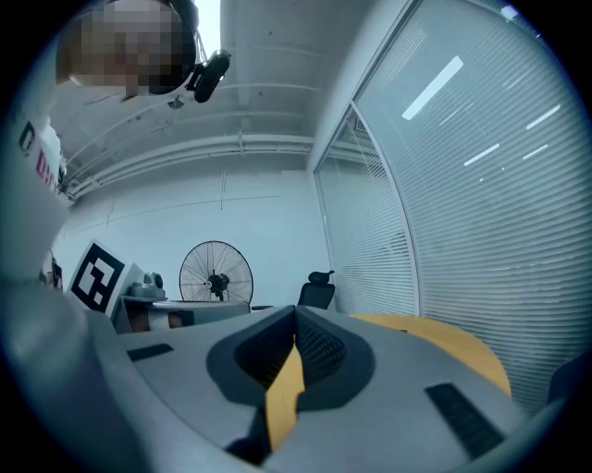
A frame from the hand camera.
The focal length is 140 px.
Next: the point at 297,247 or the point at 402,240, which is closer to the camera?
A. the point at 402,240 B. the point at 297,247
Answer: A. the point at 402,240
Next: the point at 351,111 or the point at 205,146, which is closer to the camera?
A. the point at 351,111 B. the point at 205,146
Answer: A. the point at 351,111
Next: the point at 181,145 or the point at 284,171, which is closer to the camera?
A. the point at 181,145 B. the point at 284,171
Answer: A. the point at 181,145
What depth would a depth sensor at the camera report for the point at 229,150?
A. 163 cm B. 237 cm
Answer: A. 163 cm
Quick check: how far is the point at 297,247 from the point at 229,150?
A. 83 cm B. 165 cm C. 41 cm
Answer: B. 165 cm
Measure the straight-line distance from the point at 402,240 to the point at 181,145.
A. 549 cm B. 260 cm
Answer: B. 260 cm
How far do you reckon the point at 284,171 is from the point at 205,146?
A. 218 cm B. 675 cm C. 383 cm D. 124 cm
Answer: D. 124 cm
